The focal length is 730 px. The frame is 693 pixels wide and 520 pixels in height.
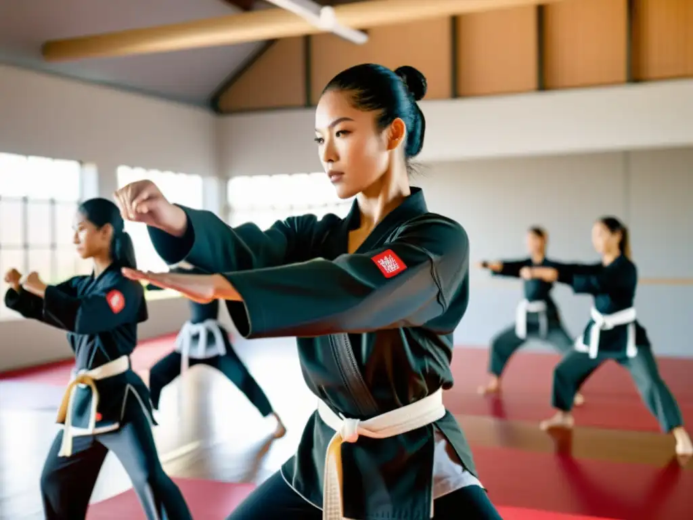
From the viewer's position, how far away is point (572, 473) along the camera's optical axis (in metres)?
3.52

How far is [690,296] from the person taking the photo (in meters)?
7.80

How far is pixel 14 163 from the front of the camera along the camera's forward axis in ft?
23.0

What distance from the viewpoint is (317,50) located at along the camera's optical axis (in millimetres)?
9680

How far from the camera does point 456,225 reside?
1170 mm

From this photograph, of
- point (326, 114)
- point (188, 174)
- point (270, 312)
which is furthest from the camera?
point (188, 174)

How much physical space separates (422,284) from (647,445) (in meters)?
3.53

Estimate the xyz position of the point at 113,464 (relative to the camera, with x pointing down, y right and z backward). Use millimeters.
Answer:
(1071, -1220, -3812)

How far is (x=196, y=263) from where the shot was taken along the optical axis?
3.81ft

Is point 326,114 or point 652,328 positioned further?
point 652,328

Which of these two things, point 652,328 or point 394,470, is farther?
point 652,328

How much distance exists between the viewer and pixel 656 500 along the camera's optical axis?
3.15 m

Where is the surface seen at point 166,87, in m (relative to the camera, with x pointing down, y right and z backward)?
(-2.15, -2.26, -9.12)

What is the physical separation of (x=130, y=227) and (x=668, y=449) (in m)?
6.69

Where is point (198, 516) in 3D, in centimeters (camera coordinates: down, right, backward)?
(103, -59, -292)

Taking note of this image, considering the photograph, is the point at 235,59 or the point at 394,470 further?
the point at 235,59

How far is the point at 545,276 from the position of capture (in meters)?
4.11

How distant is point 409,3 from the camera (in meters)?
6.60

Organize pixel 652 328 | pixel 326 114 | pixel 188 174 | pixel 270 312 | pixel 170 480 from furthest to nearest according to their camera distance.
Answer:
pixel 188 174, pixel 652 328, pixel 170 480, pixel 326 114, pixel 270 312

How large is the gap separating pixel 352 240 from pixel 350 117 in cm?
26

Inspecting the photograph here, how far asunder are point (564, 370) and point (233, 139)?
6.87 m

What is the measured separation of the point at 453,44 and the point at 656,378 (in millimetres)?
5940

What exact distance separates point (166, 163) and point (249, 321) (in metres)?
8.61
